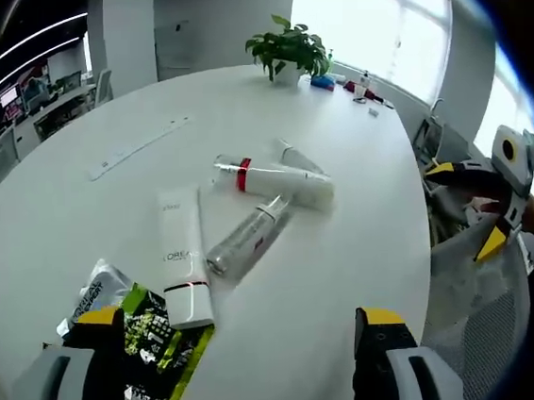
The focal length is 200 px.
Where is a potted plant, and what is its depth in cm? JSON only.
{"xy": [292, 53], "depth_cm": 58.7}
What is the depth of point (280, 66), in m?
0.661
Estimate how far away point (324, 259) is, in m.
0.219
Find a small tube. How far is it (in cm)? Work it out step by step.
Location: (235, 249)
Opposite edges: (240, 224), (260, 245)
Apparent span = sqrt((260 - 240)**2 + (245 - 224)**2) = 29 px
Real span ~ 3.1 cm
Distance = focal length * real span / apparent span = 200 * 3.1 / 29 = 21.4 cm
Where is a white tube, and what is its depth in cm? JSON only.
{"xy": [185, 279], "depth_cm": 16.9}
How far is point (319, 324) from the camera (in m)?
0.172
